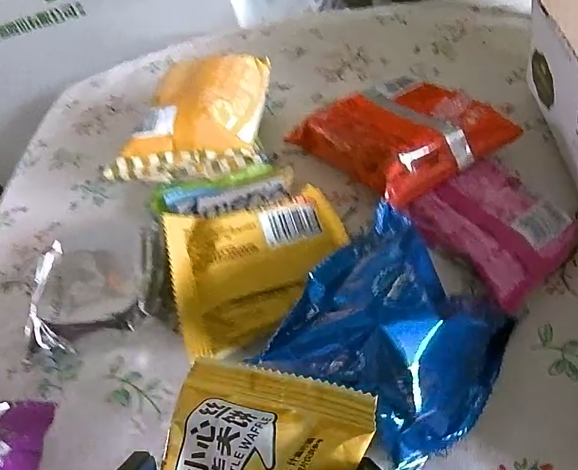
Q1. Compute the norm of the vector from pixel (125, 79) to pixel (418, 341). (Unit: cm) Leave out the unit.
A1. 37.5

Q2. Taking depth into account, what's the distance between pixel (527, 300) and pixel (416, 424), in cm? Leave out the unit.
A2. 9.1

Q3. Pixel (527, 300) vs pixel (533, 430), which is nearer the lens?
A3. pixel (533, 430)

Q4. Is pixel (102, 295) more remote from the camera than pixel (125, 79)? (Y/N)
A4. N

Q5. From the camera, how far is pixel (364, 435), in cm? Leave out the unit.
A5. 12.2

Q6. Estimate the camera's range to pixel (416, 424). (Unit: cm) Leave out the unit.
A6. 16.8

Q7. At what distance from the camera does pixel (418, 341) appear, in cm? Leave out the unit.
A7. 17.4

